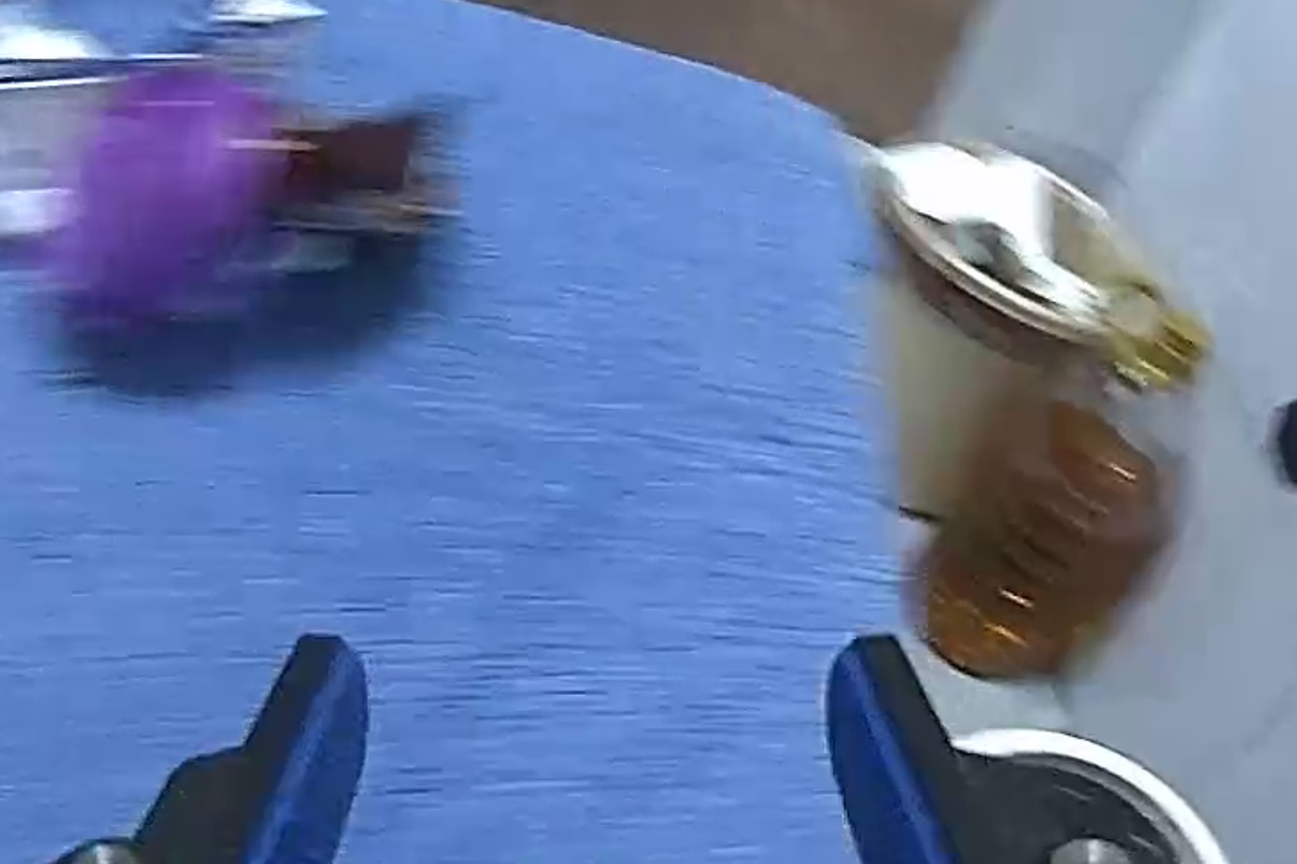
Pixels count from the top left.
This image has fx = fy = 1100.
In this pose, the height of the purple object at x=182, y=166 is 3 inches.
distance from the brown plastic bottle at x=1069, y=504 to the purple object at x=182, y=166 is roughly 27 inches
